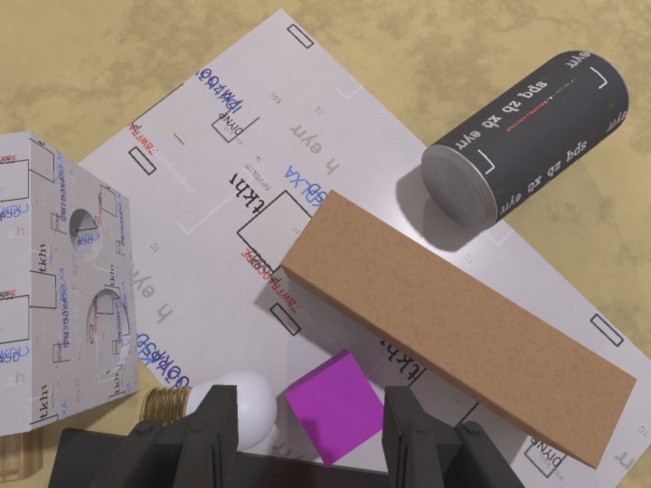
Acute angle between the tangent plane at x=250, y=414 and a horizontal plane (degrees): 25
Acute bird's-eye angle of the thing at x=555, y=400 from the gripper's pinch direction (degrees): 32
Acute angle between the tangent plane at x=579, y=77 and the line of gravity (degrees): 76
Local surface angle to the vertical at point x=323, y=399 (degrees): 90
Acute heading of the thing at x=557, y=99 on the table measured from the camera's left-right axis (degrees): 37
